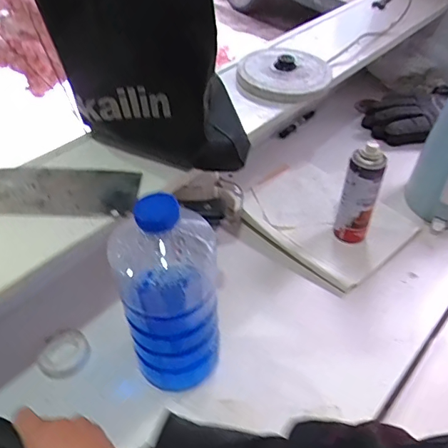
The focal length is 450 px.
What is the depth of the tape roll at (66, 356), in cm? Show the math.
Edge pixels: (38, 354), (90, 354)
Actual size: about 6.6 cm
Size in pixels = 90 - 38 = 52 px
Depth = focal length * actual size / size in pixels = 450 * 6.6 / 52 = 57.1 cm
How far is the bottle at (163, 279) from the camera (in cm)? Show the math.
Edge pixels: (160, 192), (169, 391)
Actual size: about 21.1 cm
Size in pixels = sqrt((169 - 160)^2 + (391 - 192)^2) = 199 px
Depth = focal length * actual size / size in pixels = 450 * 21.1 / 199 = 47.7 cm
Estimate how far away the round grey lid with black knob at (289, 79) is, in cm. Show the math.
Edge pixels: (236, 68), (331, 81)
Actual size: about 15.1 cm
Size in pixels = sqrt((331 - 236)^2 + (81 - 68)^2) = 96 px
Depth = focal length * actual size / size in pixels = 450 * 15.1 / 96 = 70.8 cm
